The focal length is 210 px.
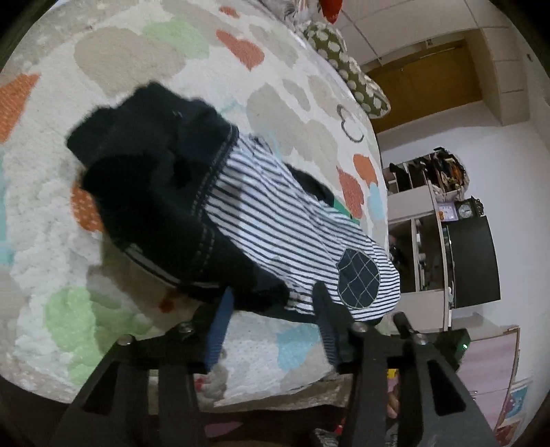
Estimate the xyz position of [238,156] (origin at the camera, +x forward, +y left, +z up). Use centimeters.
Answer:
(15.3, 2.6, 5.6)

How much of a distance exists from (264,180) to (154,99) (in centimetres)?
10.8

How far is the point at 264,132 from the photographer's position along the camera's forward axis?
0.717 ft

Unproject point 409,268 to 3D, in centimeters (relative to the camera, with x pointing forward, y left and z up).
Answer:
(144.1, -111.3, -30.6)

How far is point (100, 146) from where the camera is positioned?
78 mm

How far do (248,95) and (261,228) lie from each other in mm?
166

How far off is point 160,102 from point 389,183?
2.578 meters

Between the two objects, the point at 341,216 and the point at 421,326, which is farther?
the point at 421,326

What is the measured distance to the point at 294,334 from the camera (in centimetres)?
19.3

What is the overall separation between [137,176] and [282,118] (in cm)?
21.5

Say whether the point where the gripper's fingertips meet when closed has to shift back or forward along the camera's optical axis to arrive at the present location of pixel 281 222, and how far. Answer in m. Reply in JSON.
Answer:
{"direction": "forward", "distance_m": 0.050}

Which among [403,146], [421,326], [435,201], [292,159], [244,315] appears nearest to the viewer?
[244,315]

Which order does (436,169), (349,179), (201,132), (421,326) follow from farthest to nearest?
(436,169) > (421,326) > (349,179) > (201,132)

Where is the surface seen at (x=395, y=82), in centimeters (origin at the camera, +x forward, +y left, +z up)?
(188.1, -158.9, 192.5)

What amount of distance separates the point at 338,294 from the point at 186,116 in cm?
23.1

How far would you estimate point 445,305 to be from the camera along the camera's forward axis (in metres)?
0.960

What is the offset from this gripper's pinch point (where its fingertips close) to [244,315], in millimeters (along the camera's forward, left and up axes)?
(29, 23, -33)

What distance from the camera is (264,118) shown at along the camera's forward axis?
224mm

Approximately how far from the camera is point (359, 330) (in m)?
0.073

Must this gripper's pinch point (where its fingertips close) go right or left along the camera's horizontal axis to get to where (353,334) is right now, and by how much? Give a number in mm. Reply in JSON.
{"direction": "right", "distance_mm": 32}

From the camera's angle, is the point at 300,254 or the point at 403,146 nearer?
the point at 300,254

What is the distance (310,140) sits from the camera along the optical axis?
28.9cm

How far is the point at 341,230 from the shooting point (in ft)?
0.817

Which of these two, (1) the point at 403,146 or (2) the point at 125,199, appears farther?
(1) the point at 403,146

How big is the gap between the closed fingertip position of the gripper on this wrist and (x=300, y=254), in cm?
7.1

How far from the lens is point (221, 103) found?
18.2 centimetres

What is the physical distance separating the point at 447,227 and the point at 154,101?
218.0 centimetres
